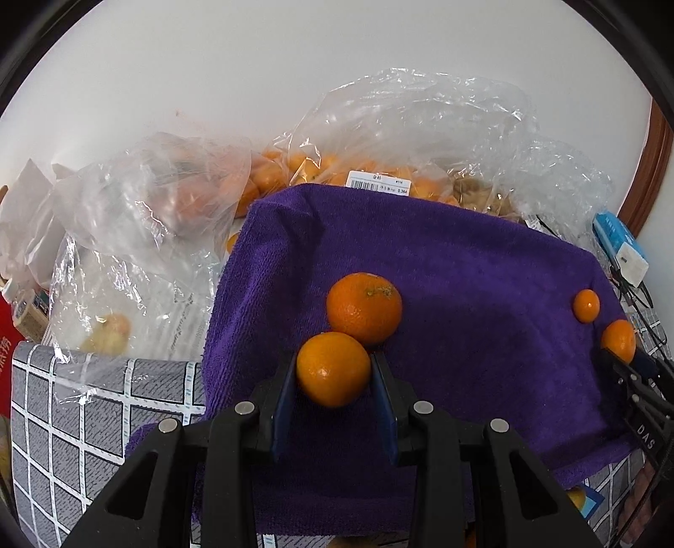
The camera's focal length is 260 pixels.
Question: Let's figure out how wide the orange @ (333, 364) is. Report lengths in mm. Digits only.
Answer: 32

